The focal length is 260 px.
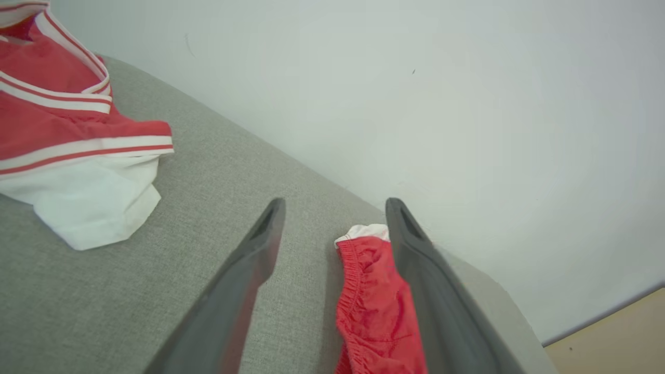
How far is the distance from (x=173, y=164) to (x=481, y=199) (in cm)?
73.5

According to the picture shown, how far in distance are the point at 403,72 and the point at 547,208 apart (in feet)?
1.981

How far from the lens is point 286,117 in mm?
565

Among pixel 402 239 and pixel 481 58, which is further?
pixel 481 58

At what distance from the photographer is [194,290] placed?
0.185 metres

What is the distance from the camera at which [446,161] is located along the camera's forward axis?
636mm

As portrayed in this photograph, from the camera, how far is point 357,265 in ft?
0.864

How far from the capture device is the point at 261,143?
410 mm

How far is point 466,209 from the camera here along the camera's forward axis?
0.717 meters

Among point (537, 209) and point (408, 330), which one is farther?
point (537, 209)

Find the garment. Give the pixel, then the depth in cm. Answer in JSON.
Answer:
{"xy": [372, 306], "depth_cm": 23.7}

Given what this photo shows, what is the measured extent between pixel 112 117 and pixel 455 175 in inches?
26.84

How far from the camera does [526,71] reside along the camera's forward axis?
20.90 inches

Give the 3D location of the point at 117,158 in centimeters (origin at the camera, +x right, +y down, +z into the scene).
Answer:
(-16.1, -1.6, 18.7)

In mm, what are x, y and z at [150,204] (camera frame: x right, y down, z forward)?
(-143, 20, 199)

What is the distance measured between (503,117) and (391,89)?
10.95 inches

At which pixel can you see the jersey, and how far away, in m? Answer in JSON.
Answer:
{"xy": [63, 129], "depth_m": 0.171}

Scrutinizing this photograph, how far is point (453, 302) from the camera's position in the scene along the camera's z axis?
62mm

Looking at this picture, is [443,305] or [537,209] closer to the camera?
[443,305]
